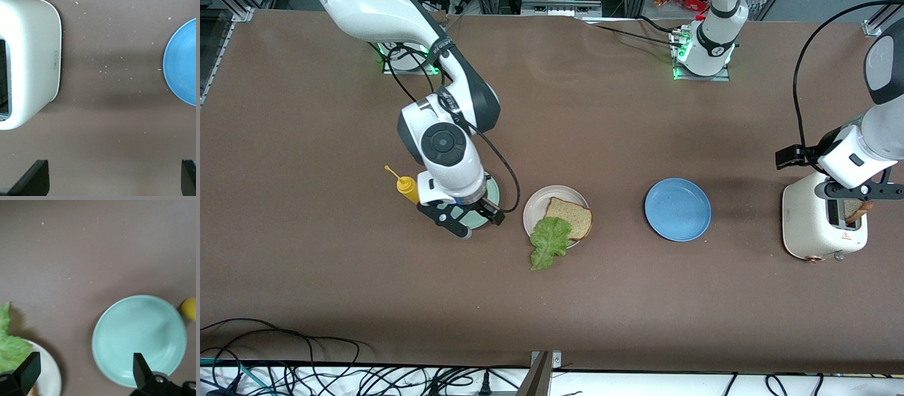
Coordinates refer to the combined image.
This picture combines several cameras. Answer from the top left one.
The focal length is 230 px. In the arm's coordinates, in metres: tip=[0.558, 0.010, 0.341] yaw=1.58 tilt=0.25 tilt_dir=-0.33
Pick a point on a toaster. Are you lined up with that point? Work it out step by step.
Toaster: pixel (24, 65)
Spot straight below the gripper: (138, 57)
Gap right in the image ≈ -0.172 m
Gap up in the image ≈ 0.024 m, ignoring height (the point only appears below the landing spot because of the viewpoint)
Image right, in the arm's axes = (cos(yaw), sin(yaw)) = (cos(1.58), sin(1.58)) = (-0.009, 1.000)
Image up, in the arm's axes = (-sin(yaw), cos(yaw)) = (-1.000, -0.009)
Move = gap right × image right + gap up × image up = -0.172 × (-0.009, 1.000) + 0.024 × (-1.000, -0.009) = (-0.022, -0.172) m
Target = tip + move = (0.558, 0.010) + (-0.022, -0.172) = (0.536, -0.162) m
Distance to move = √((-0.022)² + (-0.172)²) = 0.173 m
Lined up (within 0.02 m)? 0.173 ≥ 0.02, so no
